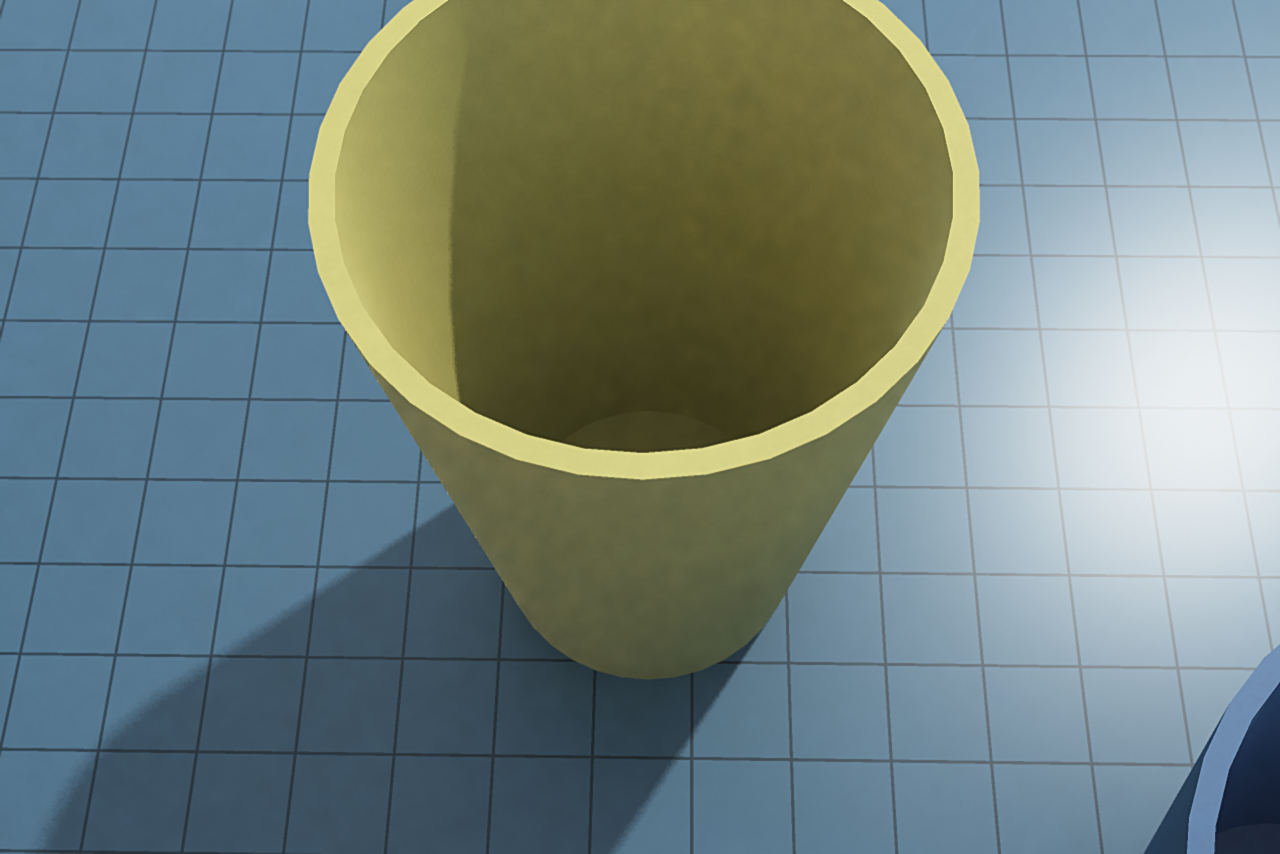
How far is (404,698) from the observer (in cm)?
25.7

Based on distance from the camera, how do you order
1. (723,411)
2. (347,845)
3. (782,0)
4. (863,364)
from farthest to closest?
(723,411) → (347,845) → (863,364) → (782,0)

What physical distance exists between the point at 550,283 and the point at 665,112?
1.54 inches

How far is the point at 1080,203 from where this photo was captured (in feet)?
0.99

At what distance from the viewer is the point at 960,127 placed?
17.1cm

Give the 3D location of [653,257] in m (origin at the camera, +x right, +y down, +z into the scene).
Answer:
(0.002, -0.028, 0.238)

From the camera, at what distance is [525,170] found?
21.3 centimetres

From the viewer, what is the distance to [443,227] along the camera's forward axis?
0.20 m

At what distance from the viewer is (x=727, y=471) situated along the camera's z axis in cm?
15.3

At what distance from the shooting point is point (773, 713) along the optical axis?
256mm

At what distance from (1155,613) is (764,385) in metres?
0.08

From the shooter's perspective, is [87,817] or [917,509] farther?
[917,509]

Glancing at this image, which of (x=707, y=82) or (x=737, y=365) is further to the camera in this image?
(x=737, y=365)

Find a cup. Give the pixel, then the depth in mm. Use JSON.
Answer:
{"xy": [644, 286], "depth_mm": 245}

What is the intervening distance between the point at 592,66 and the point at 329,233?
5.4cm

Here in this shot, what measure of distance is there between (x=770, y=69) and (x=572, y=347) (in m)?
0.07

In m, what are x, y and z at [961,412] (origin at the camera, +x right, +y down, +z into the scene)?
(0.062, -0.003, 0.281)

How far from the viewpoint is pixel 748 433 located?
0.27 meters
